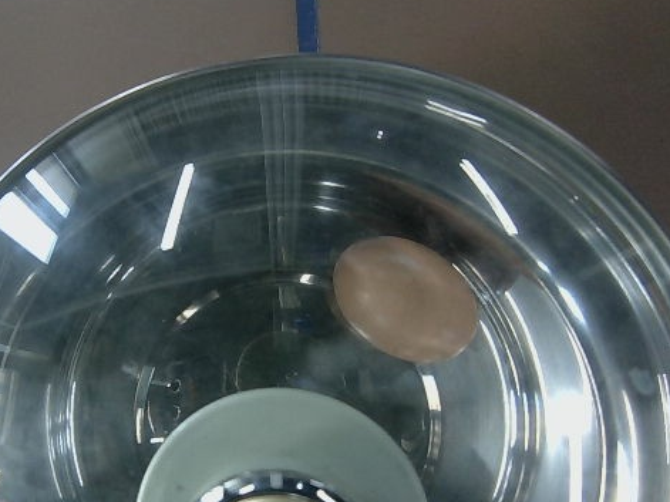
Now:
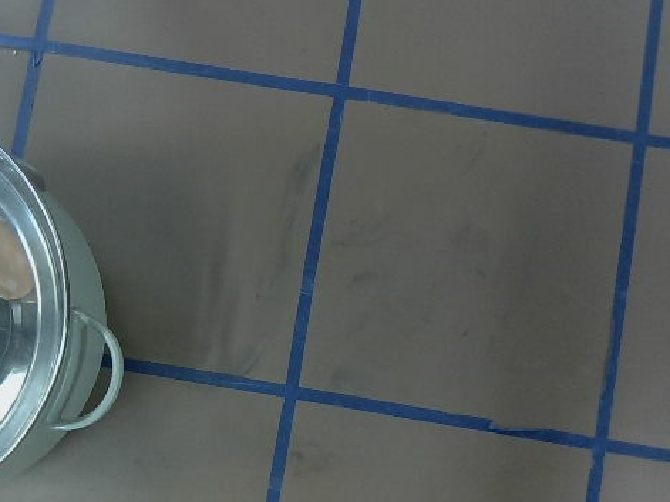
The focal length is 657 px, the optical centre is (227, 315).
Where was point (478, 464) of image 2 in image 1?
out of view
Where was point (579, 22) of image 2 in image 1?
out of view
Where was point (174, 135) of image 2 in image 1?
[567, 17]
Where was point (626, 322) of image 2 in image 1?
out of view
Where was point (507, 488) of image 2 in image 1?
out of view
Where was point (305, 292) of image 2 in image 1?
out of view
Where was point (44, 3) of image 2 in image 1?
out of view
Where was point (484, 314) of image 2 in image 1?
out of view
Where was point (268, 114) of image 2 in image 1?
out of view
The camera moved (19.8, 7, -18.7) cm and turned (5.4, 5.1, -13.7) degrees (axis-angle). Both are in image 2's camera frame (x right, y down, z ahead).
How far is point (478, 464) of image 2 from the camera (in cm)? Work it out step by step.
Same point in image 1: out of view, so can't triangulate
Estimated depth ≈ 49.9 cm
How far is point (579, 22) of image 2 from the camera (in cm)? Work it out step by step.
Same point in image 1: out of view, so can't triangulate
Estimated depth ≈ 51.4 cm
